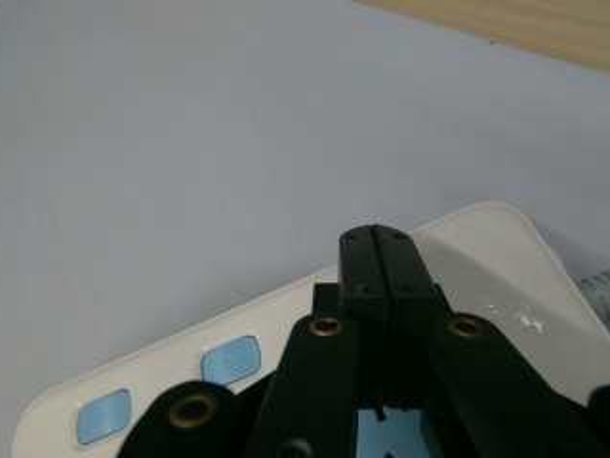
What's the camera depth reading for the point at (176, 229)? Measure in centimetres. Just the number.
18.8
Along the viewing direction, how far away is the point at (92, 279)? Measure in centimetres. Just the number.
19.2
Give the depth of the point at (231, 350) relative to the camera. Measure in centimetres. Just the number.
12.0
